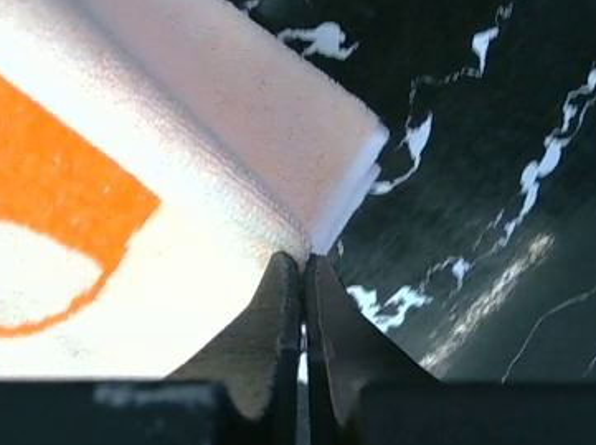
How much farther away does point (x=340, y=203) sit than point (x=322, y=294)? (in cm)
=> about 4.9 cm
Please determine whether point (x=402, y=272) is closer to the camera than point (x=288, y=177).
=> no
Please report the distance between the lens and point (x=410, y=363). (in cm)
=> about 8.7 cm
